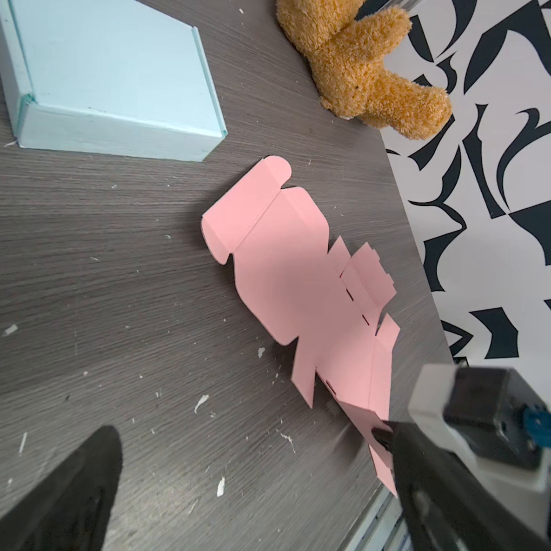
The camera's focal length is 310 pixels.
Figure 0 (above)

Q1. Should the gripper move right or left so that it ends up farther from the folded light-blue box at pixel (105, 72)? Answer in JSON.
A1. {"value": "right"}

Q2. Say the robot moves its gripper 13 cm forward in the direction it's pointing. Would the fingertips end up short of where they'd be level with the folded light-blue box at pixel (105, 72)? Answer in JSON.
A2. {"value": true}

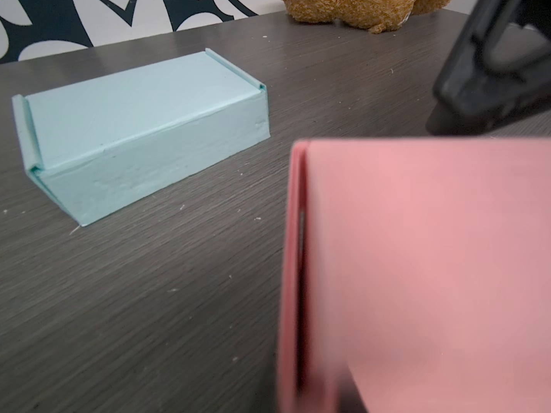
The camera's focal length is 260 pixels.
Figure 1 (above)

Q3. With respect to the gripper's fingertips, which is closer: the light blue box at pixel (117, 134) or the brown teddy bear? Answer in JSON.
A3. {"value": "light blue box"}

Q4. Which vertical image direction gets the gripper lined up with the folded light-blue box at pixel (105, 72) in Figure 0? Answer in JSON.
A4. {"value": "up"}

